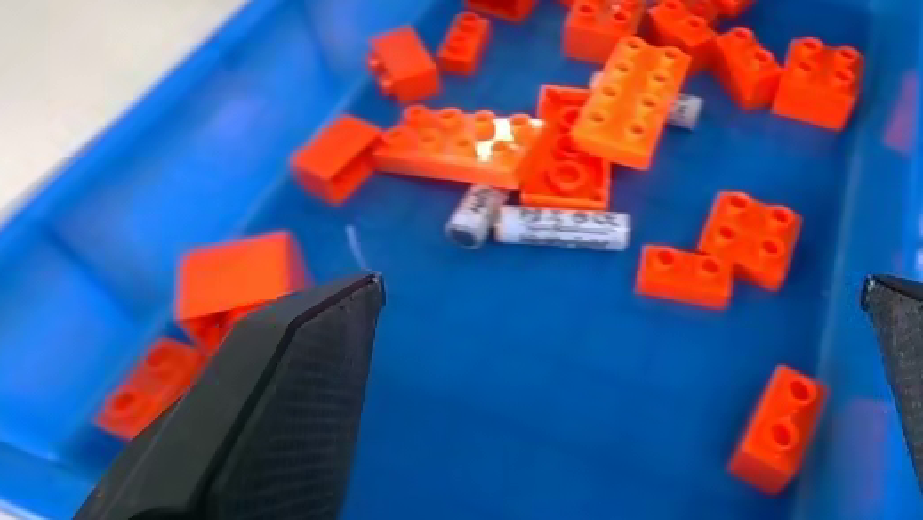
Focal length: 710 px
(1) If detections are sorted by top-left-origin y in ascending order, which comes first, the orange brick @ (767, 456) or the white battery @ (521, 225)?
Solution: the white battery
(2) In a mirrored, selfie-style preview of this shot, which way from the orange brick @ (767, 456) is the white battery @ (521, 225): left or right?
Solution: right
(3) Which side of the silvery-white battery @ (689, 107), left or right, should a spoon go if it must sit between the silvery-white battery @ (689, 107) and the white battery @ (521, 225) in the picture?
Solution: left
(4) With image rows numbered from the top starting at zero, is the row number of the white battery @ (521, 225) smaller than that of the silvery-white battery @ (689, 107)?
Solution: no
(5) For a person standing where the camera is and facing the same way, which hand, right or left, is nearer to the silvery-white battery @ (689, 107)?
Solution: right
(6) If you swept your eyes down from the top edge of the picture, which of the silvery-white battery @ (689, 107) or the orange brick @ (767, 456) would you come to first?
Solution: the silvery-white battery
